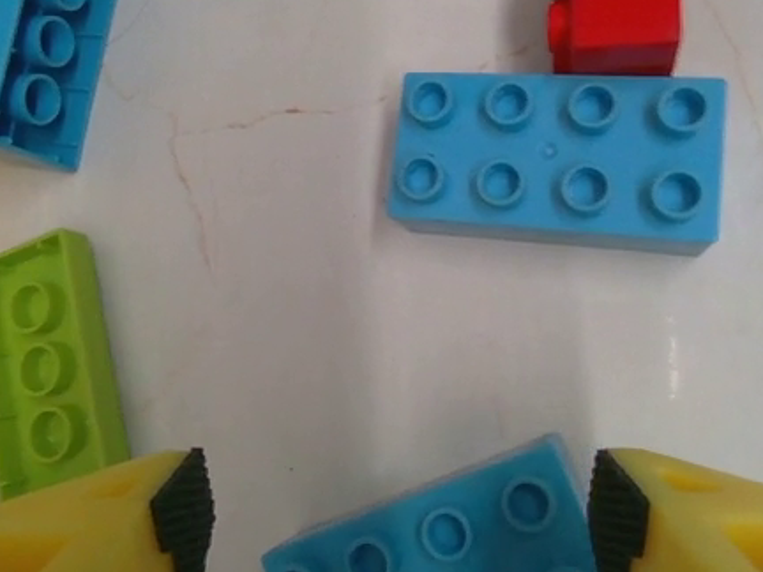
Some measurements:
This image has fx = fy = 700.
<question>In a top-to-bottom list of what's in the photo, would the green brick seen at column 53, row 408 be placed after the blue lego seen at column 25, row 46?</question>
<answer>Yes.</answer>
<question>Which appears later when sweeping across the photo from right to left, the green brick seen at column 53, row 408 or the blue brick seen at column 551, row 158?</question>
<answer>The green brick.</answer>
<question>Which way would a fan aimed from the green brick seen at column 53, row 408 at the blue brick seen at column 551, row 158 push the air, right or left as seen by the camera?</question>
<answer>Right.</answer>
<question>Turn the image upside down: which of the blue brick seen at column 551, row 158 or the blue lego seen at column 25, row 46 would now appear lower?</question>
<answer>The blue lego.</answer>
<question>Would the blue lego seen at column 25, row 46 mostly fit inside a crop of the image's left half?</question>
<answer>Yes.</answer>
